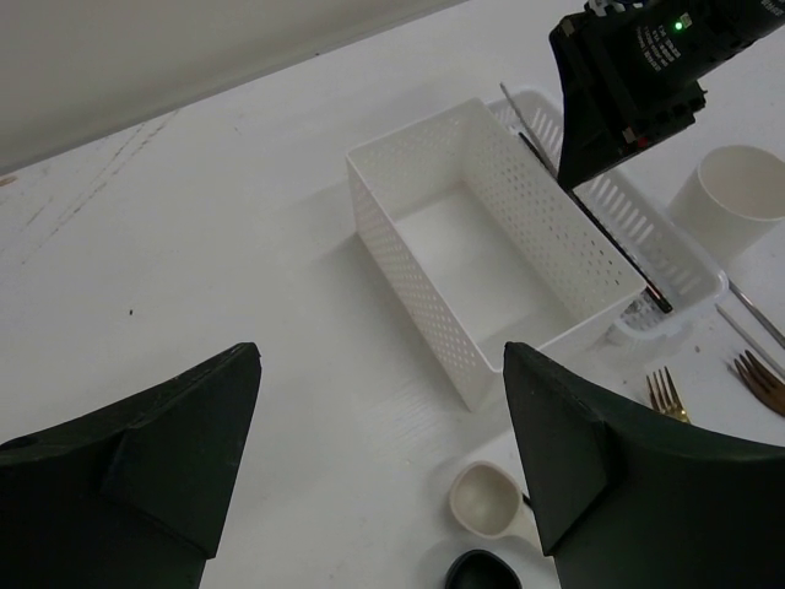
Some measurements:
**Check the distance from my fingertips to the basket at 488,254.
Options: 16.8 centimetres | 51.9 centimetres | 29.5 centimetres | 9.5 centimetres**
29.5 centimetres

